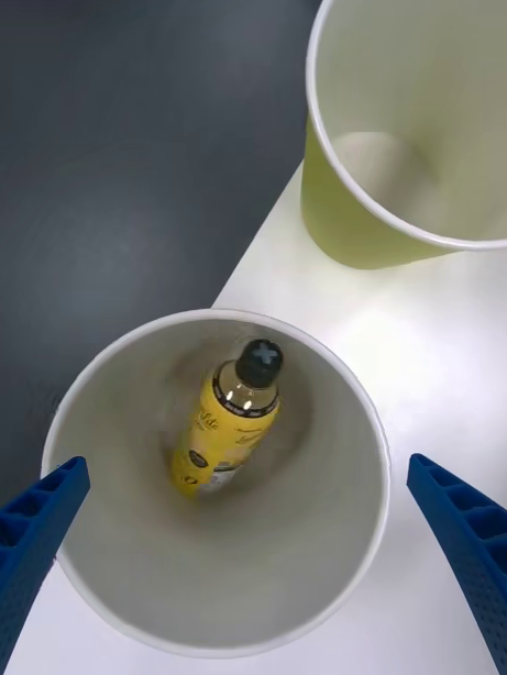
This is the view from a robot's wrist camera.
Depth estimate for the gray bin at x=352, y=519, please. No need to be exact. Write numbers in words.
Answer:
Twenty-eight centimetres.
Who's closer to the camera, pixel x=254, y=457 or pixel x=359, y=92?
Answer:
Pixel x=359, y=92.
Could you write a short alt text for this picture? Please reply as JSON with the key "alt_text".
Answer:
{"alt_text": "Looking down past two blue gripper fingers at two open containers, one holding a yellow item with a dark cap"}
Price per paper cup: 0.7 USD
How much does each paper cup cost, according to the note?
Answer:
0.7 USD
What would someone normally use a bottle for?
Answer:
Holding liquids
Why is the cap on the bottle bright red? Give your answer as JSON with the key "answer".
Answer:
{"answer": "The cap isn't bright red; it is black or very dark."}
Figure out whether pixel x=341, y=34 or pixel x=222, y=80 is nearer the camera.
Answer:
Pixel x=341, y=34.
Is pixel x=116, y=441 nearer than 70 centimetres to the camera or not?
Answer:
Yes.
